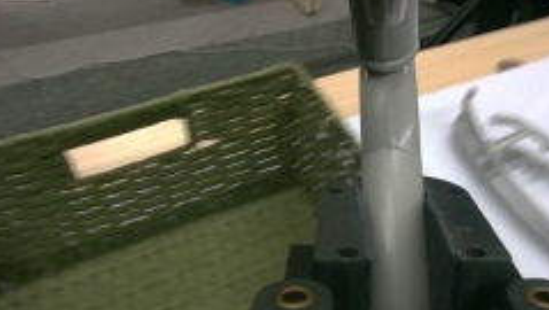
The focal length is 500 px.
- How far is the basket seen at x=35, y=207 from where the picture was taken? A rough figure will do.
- 371 mm
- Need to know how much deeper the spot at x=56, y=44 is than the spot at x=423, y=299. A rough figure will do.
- 1716 mm
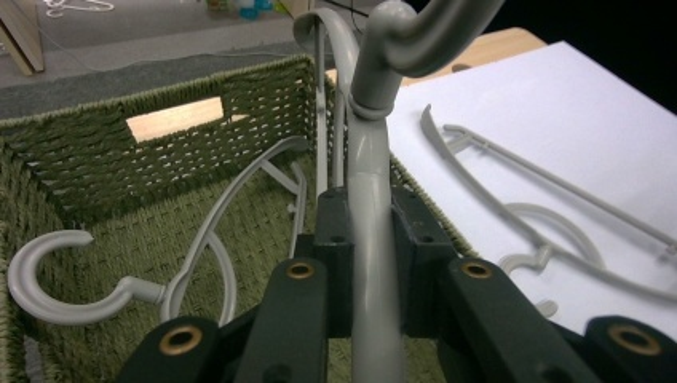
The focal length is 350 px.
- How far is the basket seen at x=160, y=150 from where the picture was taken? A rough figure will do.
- 323 mm
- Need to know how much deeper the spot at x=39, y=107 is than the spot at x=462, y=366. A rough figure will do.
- 1203 mm
